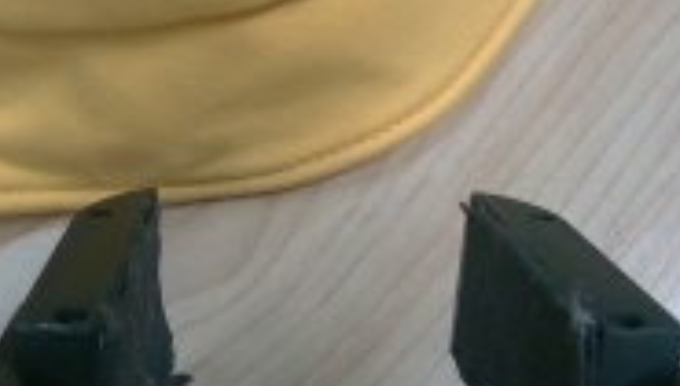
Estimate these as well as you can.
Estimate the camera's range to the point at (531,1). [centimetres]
The depth is 18.5 centimetres.
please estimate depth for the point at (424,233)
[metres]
Around 0.167 metres.
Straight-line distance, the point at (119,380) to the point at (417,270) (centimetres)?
About 9.4 centimetres apart.
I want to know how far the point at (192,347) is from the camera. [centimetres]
Roughly 15.3 centimetres.
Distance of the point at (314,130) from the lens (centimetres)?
The depth is 16.0 centimetres.
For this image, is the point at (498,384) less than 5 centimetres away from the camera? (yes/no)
No
